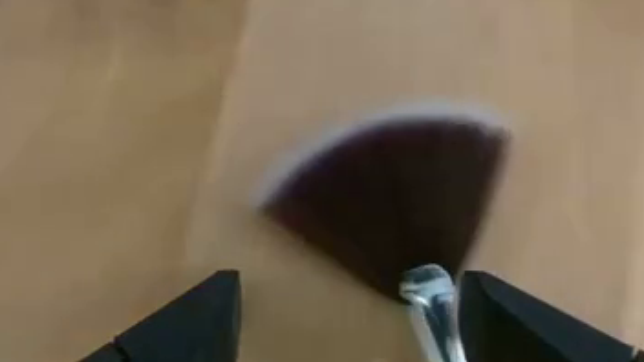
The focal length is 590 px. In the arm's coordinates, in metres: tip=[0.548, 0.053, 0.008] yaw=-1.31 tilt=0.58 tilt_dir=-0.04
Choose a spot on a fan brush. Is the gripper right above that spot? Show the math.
Fan brush: at (407, 218)
Going straight down, the gripper lands at: (330, 299)
Error right in the picture ≈ 0.016 m
Error up in the picture ≈ 0.016 m
Picture right, in the arm's axes = (cos(yaw), sin(yaw)) = (cos(-1.31), sin(-1.31)) = (0.258, -0.966)
Picture up, in the arm's axes = (-sin(yaw), cos(yaw)) = (0.966, 0.258)
Move = error right × picture right + error up × picture up = 0.016 × (0.258, -0.966) + 0.016 × (0.966, 0.258) = (0.020, -0.011) m
Target = tip + move = (0.548, 0.053) + (0.020, -0.011) = (0.568, 0.042) m
Length of the move = √(0.020² + (-0.011)²) = 0.023 m
Lined up (within 0.02 m)? 0.023 ≥ 0.02, so no
